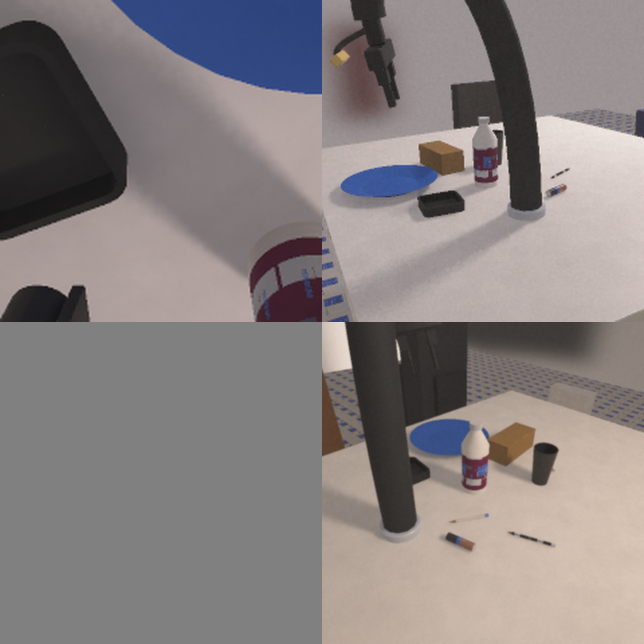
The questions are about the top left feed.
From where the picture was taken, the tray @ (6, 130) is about 411 mm away.
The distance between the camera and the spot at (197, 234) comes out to 458 mm.
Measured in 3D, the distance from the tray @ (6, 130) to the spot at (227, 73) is 123 mm.
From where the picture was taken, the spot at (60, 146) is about 417 mm away.
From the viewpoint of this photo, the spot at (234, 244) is 463 mm away.
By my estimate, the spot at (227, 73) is 368 mm from the camera.
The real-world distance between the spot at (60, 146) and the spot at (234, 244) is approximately 123 mm.
